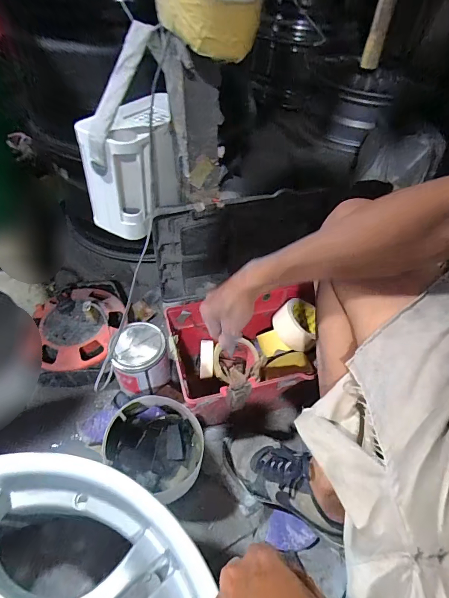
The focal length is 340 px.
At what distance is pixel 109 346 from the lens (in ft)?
1.98

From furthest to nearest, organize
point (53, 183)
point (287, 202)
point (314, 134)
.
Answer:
1. point (314, 134)
2. point (53, 183)
3. point (287, 202)

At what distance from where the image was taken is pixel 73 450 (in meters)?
0.60

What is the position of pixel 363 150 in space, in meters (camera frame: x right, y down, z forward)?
(0.419, -0.450, 1.032)

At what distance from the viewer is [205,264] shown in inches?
24.11

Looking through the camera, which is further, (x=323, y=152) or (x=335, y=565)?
(x=323, y=152)

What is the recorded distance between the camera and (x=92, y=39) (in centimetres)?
63.1

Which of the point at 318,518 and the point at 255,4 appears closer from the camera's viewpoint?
the point at 255,4

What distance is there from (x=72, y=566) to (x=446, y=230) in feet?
2.18

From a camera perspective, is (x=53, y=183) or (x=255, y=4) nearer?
(x=255, y=4)

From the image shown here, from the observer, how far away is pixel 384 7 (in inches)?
19.69

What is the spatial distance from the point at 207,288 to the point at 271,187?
0.63m

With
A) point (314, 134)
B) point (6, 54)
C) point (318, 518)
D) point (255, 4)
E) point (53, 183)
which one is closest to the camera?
point (255, 4)

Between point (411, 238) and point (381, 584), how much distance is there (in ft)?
1.07

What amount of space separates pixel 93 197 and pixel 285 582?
506 millimetres

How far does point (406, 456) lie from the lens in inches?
13.60

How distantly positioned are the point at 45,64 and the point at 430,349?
0.78 m

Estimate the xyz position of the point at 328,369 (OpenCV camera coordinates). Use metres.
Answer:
(0.146, 0.099, 0.479)

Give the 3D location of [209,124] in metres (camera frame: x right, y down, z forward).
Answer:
(-0.021, -0.237, 0.465)

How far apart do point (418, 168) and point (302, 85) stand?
48.1 cm

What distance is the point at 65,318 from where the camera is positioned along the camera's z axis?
68.2 centimetres

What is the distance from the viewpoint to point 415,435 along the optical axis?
0.35m

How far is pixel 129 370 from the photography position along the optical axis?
1.914ft
